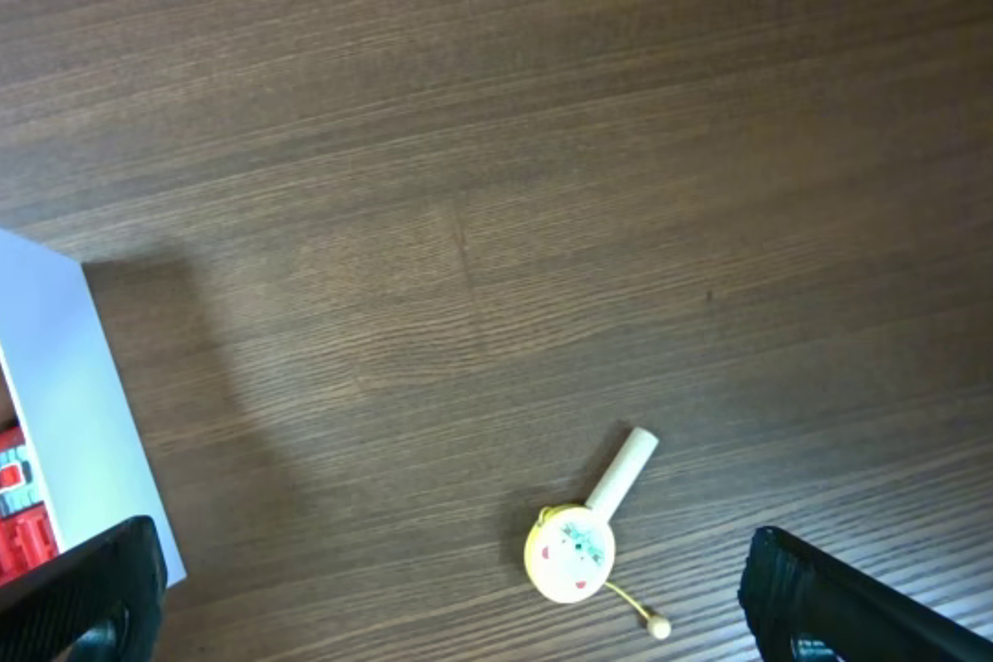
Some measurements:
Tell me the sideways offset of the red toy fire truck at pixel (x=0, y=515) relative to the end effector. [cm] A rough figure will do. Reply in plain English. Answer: Something like 20 cm to the left.
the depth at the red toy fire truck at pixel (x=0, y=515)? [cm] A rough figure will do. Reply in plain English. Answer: Looks like 25 cm.
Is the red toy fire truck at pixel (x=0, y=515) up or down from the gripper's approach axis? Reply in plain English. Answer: It's down.
